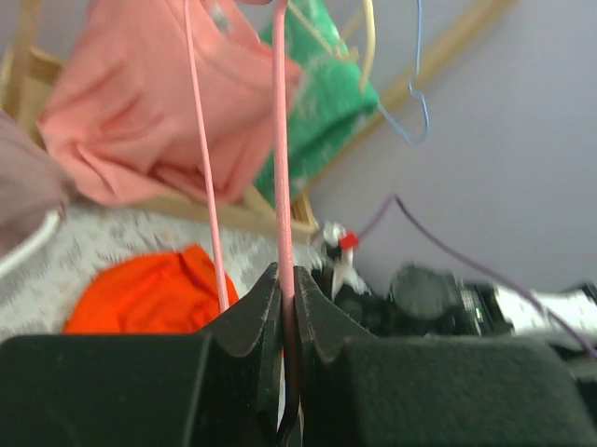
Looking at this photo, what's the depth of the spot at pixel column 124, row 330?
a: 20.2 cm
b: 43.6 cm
b

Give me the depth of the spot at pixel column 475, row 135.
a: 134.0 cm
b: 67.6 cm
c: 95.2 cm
b

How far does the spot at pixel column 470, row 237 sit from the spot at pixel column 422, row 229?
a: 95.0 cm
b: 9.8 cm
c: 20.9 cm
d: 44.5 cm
b

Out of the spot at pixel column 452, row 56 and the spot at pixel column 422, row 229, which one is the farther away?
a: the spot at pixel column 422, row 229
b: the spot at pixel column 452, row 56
a

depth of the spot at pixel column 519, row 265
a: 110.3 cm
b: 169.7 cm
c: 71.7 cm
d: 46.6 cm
c

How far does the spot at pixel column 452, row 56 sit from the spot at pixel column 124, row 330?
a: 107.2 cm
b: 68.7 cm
b

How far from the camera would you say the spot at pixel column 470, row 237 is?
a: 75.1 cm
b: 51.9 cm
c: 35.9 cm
a

